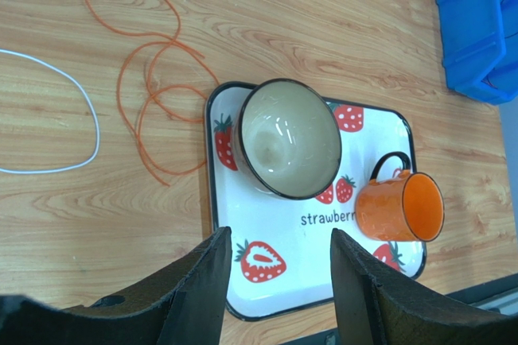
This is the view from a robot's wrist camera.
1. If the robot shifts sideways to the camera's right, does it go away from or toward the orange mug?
toward
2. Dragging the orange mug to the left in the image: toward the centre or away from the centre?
toward the centre
